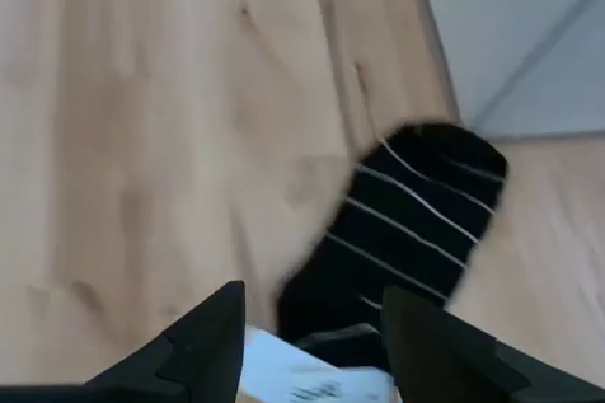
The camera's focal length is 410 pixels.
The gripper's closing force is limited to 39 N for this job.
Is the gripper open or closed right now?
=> The gripper is open, with a clear gap between its two fingers.
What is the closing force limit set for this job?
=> The closing force limit is 39 N.
The gripper tips — how far from the white tag seen at 313,380?
=> 9.6 cm.
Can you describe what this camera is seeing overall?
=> A black sock-like piece of fabric with thin white stripes lies on a light wood-grain surface. Two dark gripper fingers reach in from the bottom edge, with a pale item bearing dark markings between them. A pale grey-white object sits in the upper right corner.
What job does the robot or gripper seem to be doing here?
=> Picking up a striped sock
